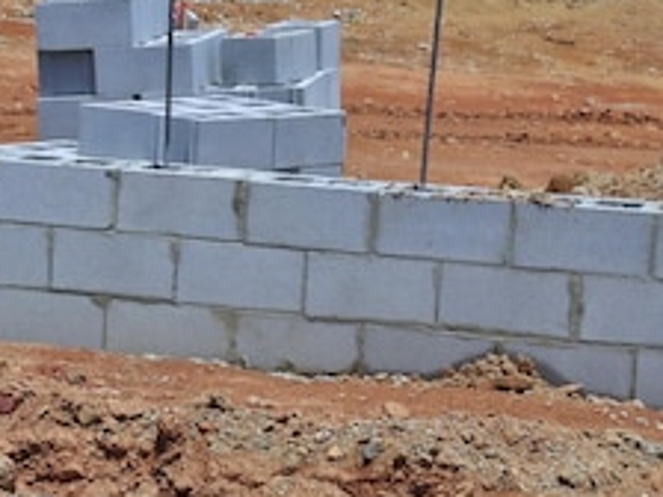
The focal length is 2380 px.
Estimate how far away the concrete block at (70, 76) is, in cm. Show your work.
Endpoints: (37, 73), (95, 73)
Physical size ≈ 34.2 cm
Size in the image = 95 − 37 = 58 px
Depth = focal length × physical size ÷ size in the image = 2380 × 34.2 ÷ 58 = 1403.4 cm
